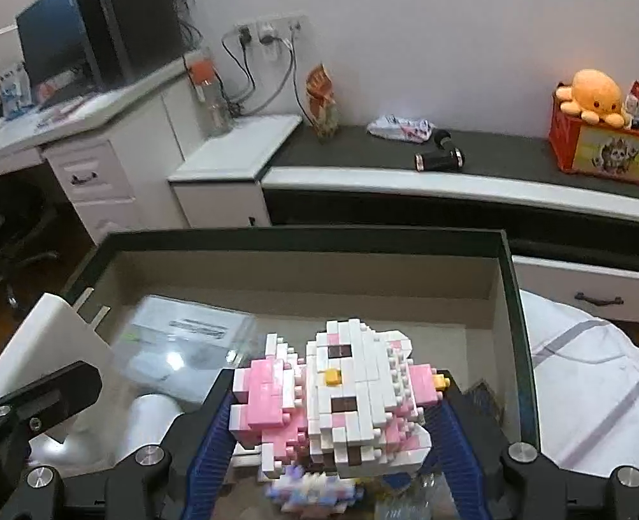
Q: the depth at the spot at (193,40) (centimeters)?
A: 113.0 centimeters
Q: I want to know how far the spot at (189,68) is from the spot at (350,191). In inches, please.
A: 26.5 inches
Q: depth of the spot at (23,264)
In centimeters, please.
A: 152.4 centimeters
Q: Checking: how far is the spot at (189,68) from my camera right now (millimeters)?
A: 1093 millimeters
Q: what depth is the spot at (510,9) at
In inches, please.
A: 32.5 inches
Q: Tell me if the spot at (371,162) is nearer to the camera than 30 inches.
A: No
